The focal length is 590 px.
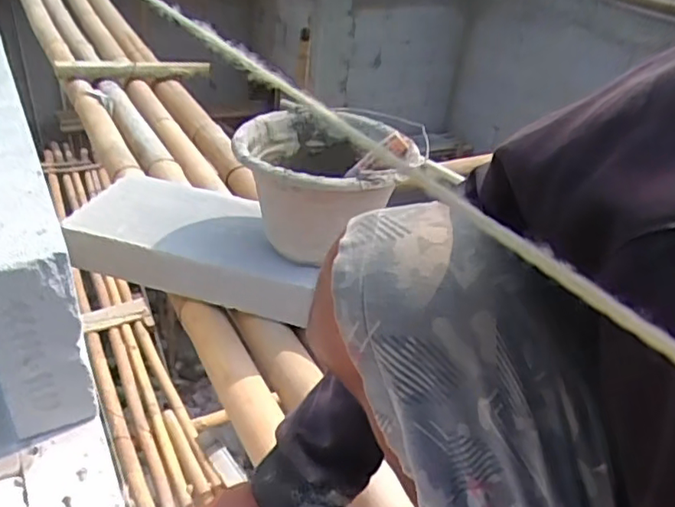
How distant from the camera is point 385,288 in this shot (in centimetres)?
25.9

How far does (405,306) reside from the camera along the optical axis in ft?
0.838

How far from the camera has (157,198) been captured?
970 mm

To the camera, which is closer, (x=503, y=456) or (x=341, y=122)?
(x=503, y=456)

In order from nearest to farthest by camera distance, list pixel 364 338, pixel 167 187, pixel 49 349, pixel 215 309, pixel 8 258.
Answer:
pixel 364 338, pixel 8 258, pixel 49 349, pixel 215 309, pixel 167 187

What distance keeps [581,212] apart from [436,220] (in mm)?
80

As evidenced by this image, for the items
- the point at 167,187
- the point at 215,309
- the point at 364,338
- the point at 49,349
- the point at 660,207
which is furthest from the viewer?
the point at 167,187

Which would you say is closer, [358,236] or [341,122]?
[358,236]

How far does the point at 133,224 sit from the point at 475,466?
74.4 centimetres

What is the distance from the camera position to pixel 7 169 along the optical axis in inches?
22.72

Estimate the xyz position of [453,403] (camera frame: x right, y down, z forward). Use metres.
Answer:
(0.052, 0.067, 0.265)

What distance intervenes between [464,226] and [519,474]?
0.117 m

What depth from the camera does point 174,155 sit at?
52.97 inches

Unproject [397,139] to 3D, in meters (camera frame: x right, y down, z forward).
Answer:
(0.082, -0.156, 0.812)

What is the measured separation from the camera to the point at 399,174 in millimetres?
757

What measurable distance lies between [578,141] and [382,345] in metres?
0.116

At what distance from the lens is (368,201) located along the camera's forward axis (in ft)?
2.509

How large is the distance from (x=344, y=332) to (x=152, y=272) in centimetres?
63.9

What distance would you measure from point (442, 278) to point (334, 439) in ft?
0.708

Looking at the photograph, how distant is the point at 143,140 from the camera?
134.2 centimetres

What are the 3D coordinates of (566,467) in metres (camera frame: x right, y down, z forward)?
(0.105, 0.098, 0.272)

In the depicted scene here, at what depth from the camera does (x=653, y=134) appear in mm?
201
